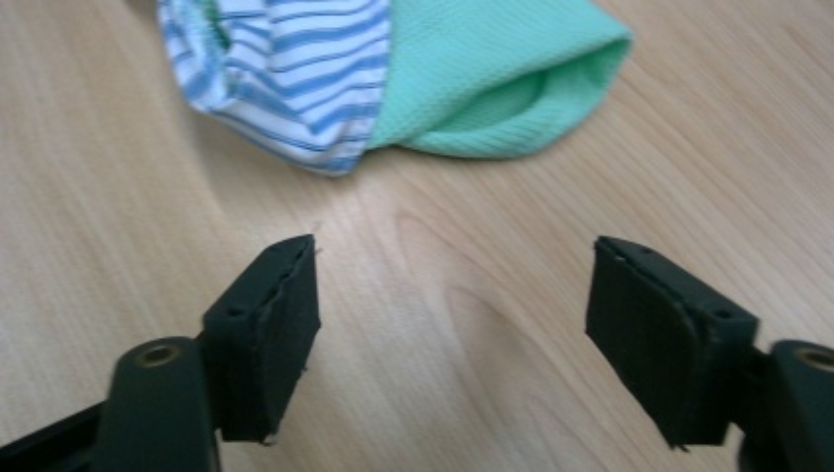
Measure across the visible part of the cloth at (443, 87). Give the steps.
Actual size ≈ 14.4 cm
Edge pixels: (181, 87), (606, 87)
Size in pixels = 606 − 181 = 425 px
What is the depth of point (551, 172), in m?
0.156
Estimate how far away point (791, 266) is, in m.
0.160
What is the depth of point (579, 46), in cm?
14.3
